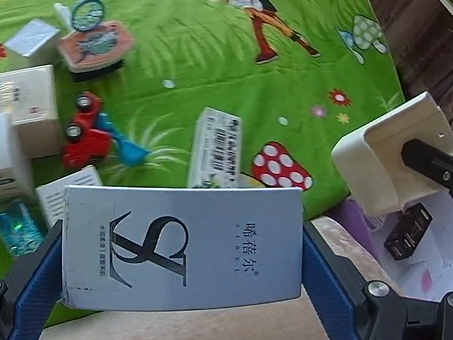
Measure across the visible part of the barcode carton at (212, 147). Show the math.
Actual span ~ 4.1 cm
Endpoints: (192, 147), (241, 147)
Apparent span = 241 - 192 = 49 px
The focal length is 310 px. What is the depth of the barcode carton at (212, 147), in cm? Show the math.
Distance = focal length * actual span / apparent span = 310 * 4.1 / 49 = 25.9 cm
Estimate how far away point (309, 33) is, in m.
0.403
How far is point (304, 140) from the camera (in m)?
0.298
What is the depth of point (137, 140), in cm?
25.6
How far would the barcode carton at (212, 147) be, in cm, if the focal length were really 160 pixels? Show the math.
Distance = focal length * actual span / apparent span = 160 * 4.1 / 49 = 13.4 cm
